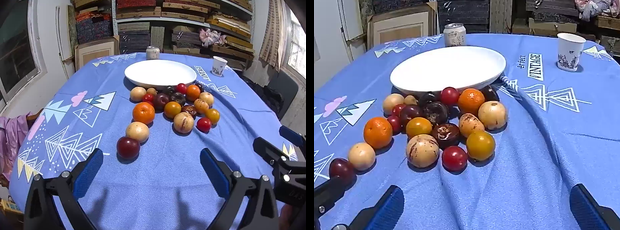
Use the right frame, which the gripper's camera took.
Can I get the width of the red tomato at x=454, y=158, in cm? roughly 3.2 cm
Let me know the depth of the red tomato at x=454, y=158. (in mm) roughly 242 mm
